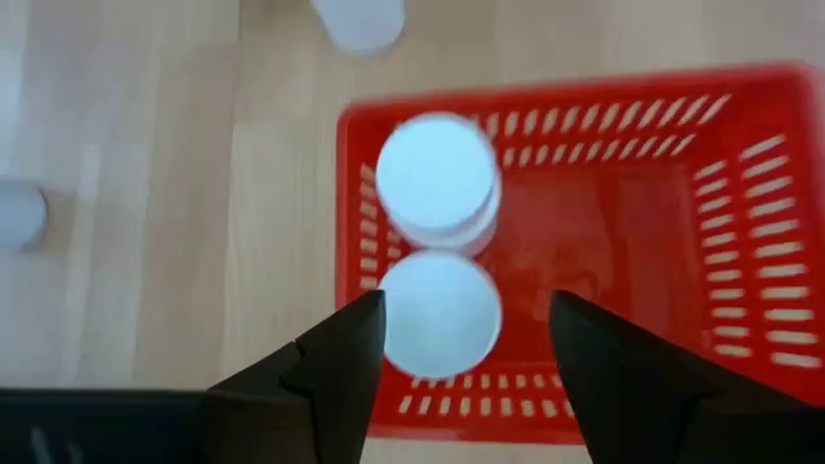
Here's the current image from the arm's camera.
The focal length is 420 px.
What three-part shift, in the hand's frame, reaches the red basket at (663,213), in m?
right 0.093 meters / up 0.005 meters / forward 0.070 meters
